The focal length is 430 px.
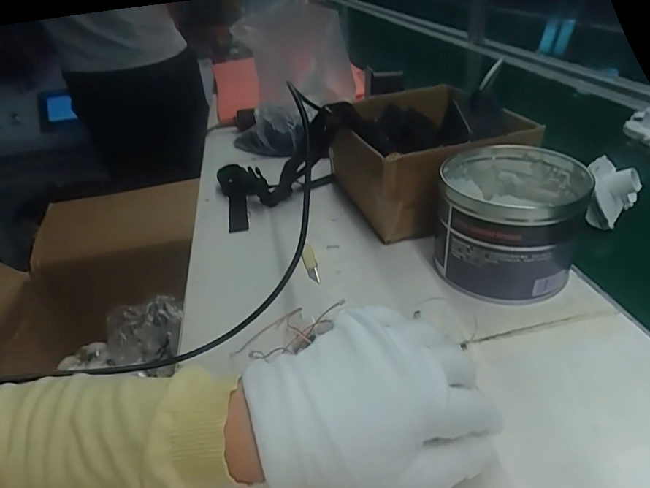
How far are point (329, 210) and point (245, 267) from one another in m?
0.153

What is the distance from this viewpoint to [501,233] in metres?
0.363

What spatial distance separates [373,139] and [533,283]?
0.848 ft

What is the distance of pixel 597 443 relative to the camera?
0.948 ft

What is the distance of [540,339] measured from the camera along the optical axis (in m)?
0.363

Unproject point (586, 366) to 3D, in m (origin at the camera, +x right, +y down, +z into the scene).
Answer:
(0.206, 0.096, 0.339)

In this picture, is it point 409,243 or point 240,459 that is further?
point 409,243

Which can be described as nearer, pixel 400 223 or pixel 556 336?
pixel 556 336

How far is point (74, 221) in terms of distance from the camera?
2.474ft

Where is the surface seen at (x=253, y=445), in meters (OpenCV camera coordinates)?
(-0.035, 0.099, 0.212)

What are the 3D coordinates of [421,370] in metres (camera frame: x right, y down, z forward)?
(0.053, 0.069, 0.234)

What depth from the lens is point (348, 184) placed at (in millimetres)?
612

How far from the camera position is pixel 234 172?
64.8 cm

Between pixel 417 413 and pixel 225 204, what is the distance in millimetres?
461

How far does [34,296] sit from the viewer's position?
61.4cm

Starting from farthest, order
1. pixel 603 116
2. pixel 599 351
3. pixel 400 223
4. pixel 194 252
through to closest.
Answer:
pixel 603 116
pixel 194 252
pixel 400 223
pixel 599 351

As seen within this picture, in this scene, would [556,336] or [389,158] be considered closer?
[556,336]

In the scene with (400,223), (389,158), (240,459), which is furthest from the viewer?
(400,223)

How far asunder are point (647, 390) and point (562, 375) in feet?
0.181

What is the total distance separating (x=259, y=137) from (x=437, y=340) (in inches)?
22.18

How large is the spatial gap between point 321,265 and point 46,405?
0.285 metres

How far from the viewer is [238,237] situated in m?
0.590

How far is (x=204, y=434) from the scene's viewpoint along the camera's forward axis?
20.9 centimetres
